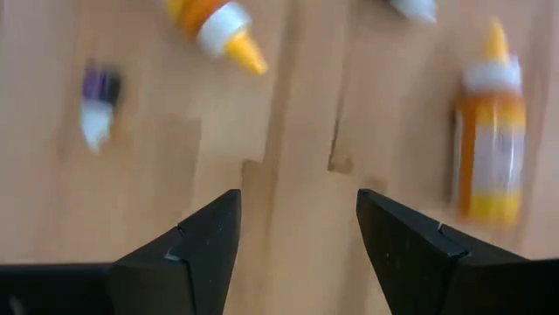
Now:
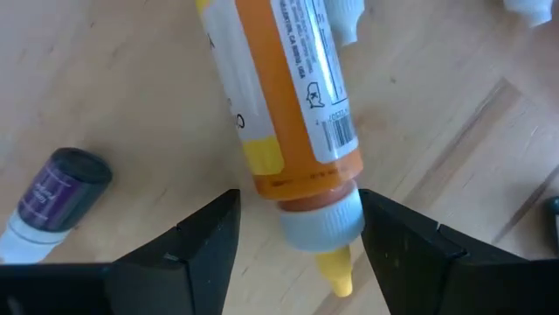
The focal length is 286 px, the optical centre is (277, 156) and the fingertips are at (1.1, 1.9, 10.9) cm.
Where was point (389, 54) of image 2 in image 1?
out of view
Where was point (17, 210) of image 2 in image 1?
[85, 96]
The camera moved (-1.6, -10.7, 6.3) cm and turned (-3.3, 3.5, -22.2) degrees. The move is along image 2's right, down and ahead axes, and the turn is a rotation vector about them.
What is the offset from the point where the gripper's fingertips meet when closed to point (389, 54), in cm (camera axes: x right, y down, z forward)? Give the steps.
Same point in image 1: out of view, so can't triangulate
Estimated depth ≈ 10.5 cm
Right of the camera = (x - centre x) × depth / focal length = (389 - 277) × 10.5 / 286 = 4.1 cm
Down from the camera = (y - centre y) × depth / focal length = (54 - 156) × 10.5 / 286 = -3.7 cm
From the fingertips = (right, down, depth) - fingertips = (4.1, -3.7, 10.5) - (1.1, 1.9, 10.9) = (3.0, -5.6, -0.4) cm
Would closing now pinch that exact spot? no
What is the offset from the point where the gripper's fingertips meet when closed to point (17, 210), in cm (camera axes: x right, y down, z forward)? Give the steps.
Same point in image 1: (85, 96)
Lens distortion: small
With the camera's turn undone = (85, 96) rotated by (3.3, -3.5, 22.2) degrees = (98, 0)
Disparity in y = 0 - 210 = -210 px
Pixels from centre = 0 - 156 = -156 px
Depth = (focal length × move down - pixels from centre × move ahead) / disparity = (286 × (-10.7) - (-156) × 6.3) / (-210) = (-3060.2 - (-982.8)) / (-210) = -2077.4 / (-210) = 9.9 cm
Right of the camera ≈ -9.2 cm
Down from the camera ≈ 1.9 cm
From the fingertips = (right, down, depth) - fingertips = (-9.2, 1.9, 9.9) - (1.1, 1.9, 10.9) = (-10.3, 0.0, -1.0) cm
Would closing now pinch that exact spot? no
